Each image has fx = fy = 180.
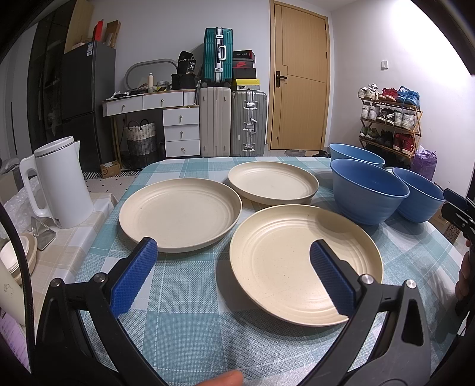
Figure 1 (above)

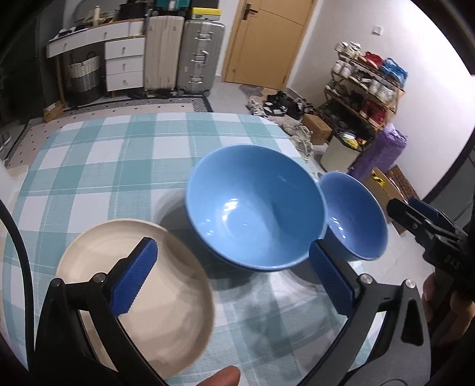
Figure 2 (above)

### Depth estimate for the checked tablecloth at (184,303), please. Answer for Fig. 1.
0.16 m

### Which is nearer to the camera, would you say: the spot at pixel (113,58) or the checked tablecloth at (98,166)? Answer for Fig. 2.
the checked tablecloth at (98,166)

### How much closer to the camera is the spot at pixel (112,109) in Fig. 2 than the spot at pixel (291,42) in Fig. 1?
0.53 m

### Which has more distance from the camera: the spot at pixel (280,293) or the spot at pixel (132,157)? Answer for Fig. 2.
the spot at pixel (132,157)

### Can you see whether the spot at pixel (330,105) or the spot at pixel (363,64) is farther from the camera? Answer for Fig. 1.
the spot at pixel (330,105)

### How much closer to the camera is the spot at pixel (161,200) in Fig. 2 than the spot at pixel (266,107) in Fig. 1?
1.40 m

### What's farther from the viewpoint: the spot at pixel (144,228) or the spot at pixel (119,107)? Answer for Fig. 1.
the spot at pixel (119,107)

